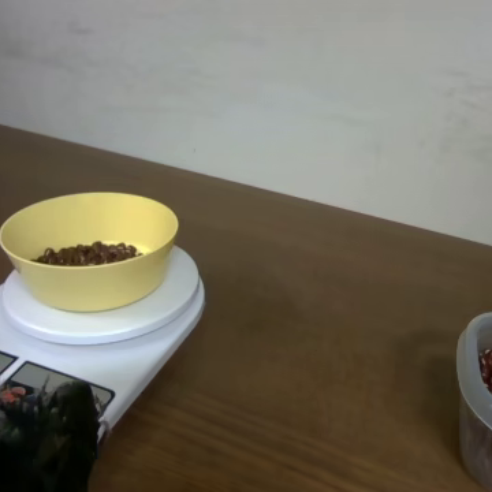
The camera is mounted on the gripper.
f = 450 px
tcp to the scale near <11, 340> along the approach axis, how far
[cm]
17.1 centimetres

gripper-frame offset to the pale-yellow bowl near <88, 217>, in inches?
left: 7.5 inches, down: 2.4 inches, forward: 10.7 inches

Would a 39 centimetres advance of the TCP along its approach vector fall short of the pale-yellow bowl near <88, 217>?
no

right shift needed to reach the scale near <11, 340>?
no

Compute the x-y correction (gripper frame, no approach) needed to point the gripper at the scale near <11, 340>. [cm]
left: 20.6 centimetres, down: 11.2 centimetres

